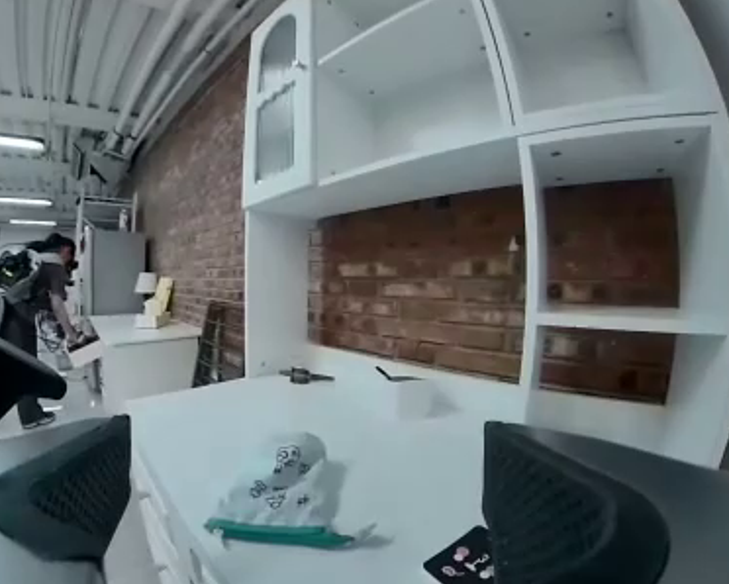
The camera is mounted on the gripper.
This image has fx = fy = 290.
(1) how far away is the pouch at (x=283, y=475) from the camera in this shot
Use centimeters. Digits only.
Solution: 35.8
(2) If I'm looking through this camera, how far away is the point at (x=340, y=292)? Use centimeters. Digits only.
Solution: 100.1
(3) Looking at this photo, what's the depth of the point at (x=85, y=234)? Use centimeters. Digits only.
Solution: 189.4
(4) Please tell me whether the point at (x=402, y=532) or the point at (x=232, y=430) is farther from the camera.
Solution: point at (x=232, y=430)
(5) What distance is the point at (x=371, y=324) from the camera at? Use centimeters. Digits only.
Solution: 93.0
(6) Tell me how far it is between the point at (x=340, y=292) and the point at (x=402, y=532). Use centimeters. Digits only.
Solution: 76.4
